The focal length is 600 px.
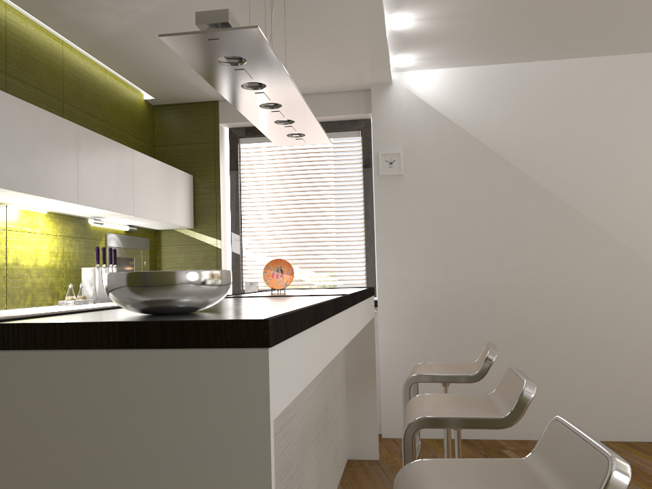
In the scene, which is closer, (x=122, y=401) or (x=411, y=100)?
(x=122, y=401)

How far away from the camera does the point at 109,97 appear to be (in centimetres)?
426

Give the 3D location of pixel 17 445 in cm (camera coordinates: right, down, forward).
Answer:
(-62, 40, 120)

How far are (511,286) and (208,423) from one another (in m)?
3.63

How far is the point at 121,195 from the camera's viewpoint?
12.1ft

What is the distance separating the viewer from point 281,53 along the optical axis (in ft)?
12.9

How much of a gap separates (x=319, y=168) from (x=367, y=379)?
1.84 m

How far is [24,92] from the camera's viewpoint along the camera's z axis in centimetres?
332

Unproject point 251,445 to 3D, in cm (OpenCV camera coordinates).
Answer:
(-14, 38, 113)

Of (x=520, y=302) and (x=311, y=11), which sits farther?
(x=520, y=302)

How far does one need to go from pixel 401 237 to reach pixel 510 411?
2.66 meters

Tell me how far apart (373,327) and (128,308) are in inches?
107

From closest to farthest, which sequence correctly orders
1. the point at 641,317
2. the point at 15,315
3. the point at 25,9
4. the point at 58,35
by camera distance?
the point at 15,315
the point at 25,9
the point at 58,35
the point at 641,317

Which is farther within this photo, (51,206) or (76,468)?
(51,206)

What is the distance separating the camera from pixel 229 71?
2251 millimetres

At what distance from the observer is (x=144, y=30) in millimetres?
3509

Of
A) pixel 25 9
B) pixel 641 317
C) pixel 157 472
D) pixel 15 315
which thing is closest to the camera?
pixel 157 472

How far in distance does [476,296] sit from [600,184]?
1193 millimetres

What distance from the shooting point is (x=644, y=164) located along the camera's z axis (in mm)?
4320

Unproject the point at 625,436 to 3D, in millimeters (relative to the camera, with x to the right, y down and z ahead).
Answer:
(2103, 1346, 4251)

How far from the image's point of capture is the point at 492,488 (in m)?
1.31

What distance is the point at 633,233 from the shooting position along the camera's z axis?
14.1 ft

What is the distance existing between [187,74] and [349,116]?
1.30 m
